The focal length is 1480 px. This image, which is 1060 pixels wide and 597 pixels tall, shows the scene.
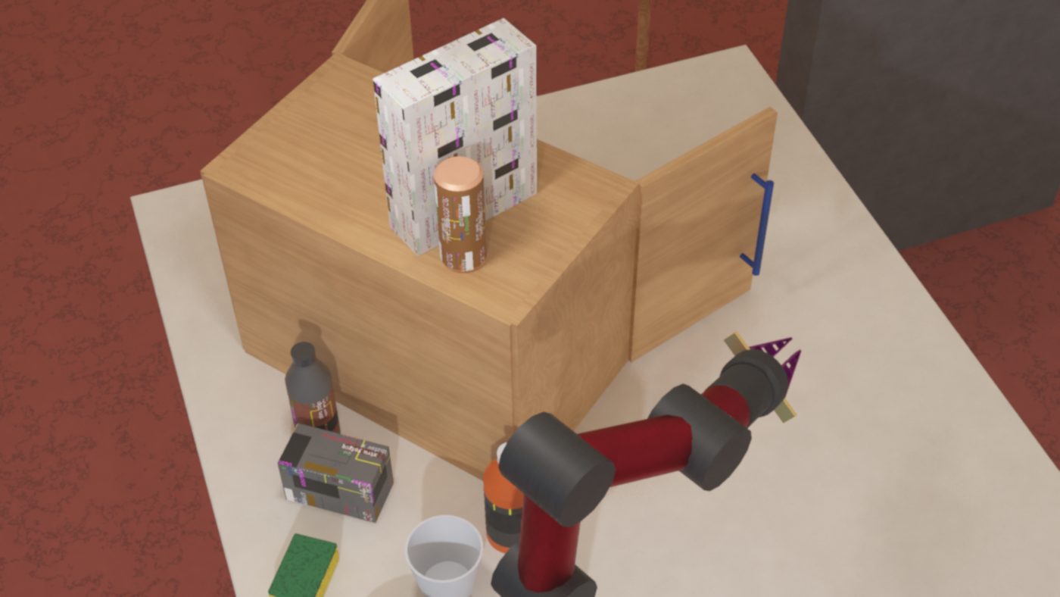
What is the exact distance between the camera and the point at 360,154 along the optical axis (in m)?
1.795

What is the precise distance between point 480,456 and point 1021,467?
2.264ft

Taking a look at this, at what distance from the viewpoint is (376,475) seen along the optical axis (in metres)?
1.793

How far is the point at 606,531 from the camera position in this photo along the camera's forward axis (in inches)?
71.89

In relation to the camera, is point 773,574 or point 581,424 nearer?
point 773,574

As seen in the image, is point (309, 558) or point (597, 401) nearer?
point (309, 558)

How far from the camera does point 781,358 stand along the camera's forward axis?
2.006m

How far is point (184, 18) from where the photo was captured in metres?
3.783

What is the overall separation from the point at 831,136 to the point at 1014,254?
624 mm

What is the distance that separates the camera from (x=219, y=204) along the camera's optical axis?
1796mm

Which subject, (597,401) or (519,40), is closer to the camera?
(519,40)

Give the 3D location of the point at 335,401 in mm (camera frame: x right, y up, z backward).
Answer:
(-258, -136, -1964)

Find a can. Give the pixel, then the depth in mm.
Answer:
(460, 213), 1590 mm

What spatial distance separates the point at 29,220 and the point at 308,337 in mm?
1657

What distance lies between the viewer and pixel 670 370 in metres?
1.994

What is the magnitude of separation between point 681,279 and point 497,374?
14.38 inches

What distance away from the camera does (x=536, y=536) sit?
1467 millimetres

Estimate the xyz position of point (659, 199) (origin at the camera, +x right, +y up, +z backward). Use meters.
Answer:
(0.158, 0.120, -1.793)

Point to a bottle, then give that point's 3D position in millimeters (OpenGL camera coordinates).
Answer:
(311, 390), at (-269, -113, -1819)
